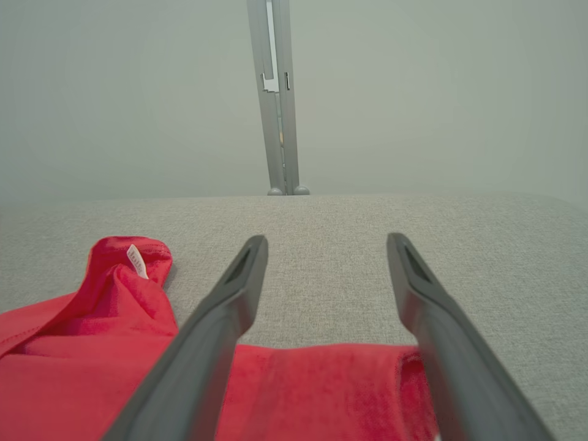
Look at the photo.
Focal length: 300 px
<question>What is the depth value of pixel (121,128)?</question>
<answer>71.4 cm.</answer>
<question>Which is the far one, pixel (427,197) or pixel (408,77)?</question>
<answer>Pixel (408,77).</answer>
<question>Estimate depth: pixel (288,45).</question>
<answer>61.0 cm.</answer>
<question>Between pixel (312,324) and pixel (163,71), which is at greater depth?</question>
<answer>Pixel (163,71).</answer>
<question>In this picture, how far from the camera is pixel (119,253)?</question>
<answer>26.2 cm.</answer>
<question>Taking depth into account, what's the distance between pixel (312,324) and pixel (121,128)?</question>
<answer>69.8 cm.</answer>
